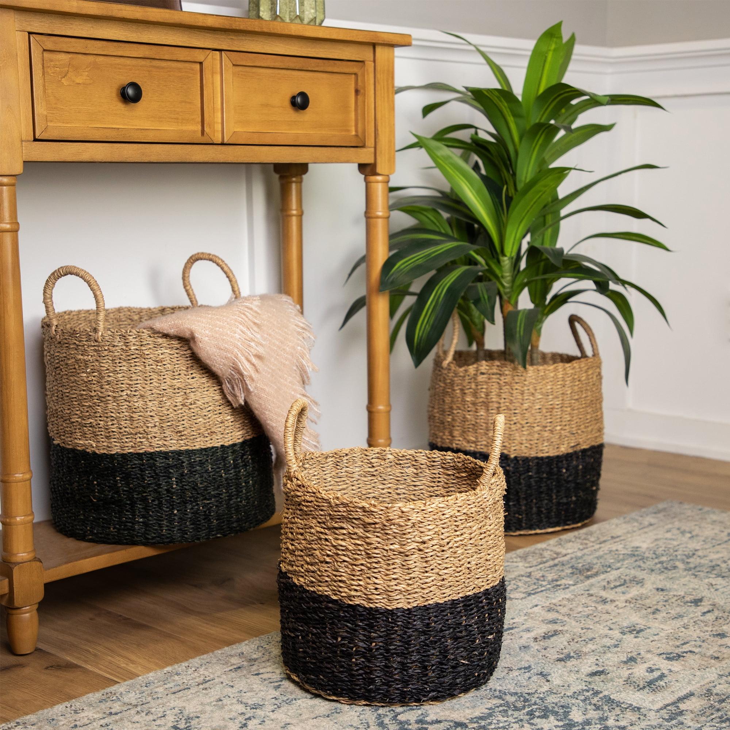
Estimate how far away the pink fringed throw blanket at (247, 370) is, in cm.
160.0
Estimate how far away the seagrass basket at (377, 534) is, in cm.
125.5
